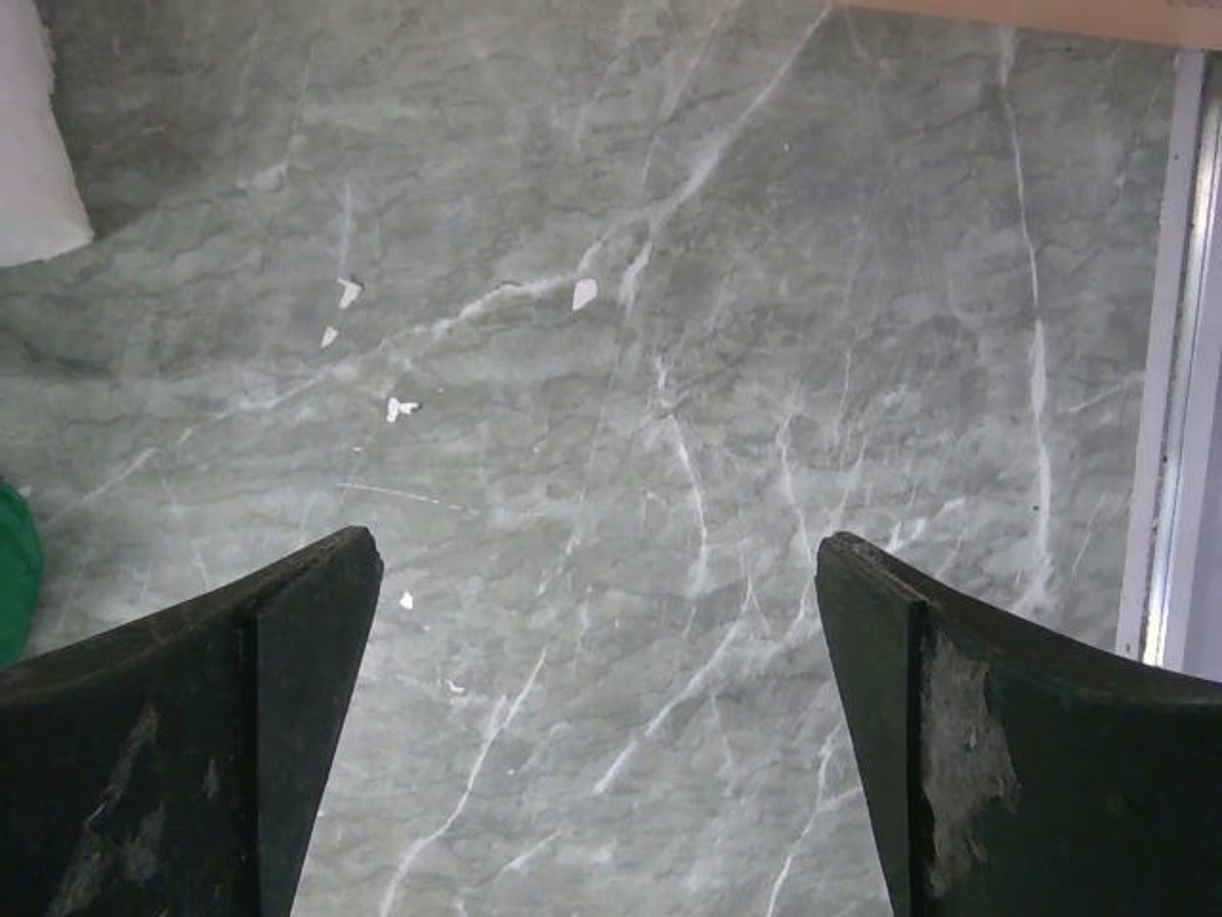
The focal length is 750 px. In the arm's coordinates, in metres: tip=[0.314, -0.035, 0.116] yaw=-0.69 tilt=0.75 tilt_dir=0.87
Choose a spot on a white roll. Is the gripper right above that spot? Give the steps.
White roll: at (44, 220)
Spot straight below the gripper: (613, 460)
Gap right in the picture ≈ -0.176 m
Gap up in the picture ≈ 0.077 m
Picture right, in the arm's axes = (cos(yaw), sin(yaw)) = (cos(-0.69), sin(-0.69)) = (0.771, -0.637)
Picture up, in the arm's axes = (-sin(yaw), cos(yaw)) = (0.637, 0.771)
Move = gap right * picture right + gap up * picture up = -0.176 * (0.771, -0.637) + 0.077 * (0.637, 0.771) = (-0.087, 0.171) m
New position = tip + move = (0.314, -0.035) + (-0.087, 0.171) = (0.227, 0.136) m
Length of the move = sqrt((-0.087)^2 + 0.171^2) = 0.192 m
Lined up (within 0.02 m)? 0.192 >= 0.02, so no
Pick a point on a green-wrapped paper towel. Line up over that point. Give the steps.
Green-wrapped paper towel: at (20, 539)
Spot straight below the gripper: (613, 460)
Gap right in the picture ≈ -0.198 m
Gap up in the picture ≈ -0.026 m
Picture right, in the arm's axes = (cos(yaw), sin(yaw)) = (cos(-0.69), sin(-0.69)) = (0.771, -0.637)
Picture up, in the arm's axes = (-sin(yaw), cos(yaw)) = (0.637, 0.771)
Move = gap right * picture right + gap up * picture up = -0.198 * (0.771, -0.637) + (-0.026) * (0.637, 0.771) = (-0.169, 0.106) m
New position = tip + move = (0.314, -0.035) + (-0.169, 0.106) = (0.145, 0.071) m
Length of the move = sqrt((-0.169)^2 + 0.106^2) = 0.199 m
Lined up before moving (within 0.02 m)? 0.199 >= 0.02, so no
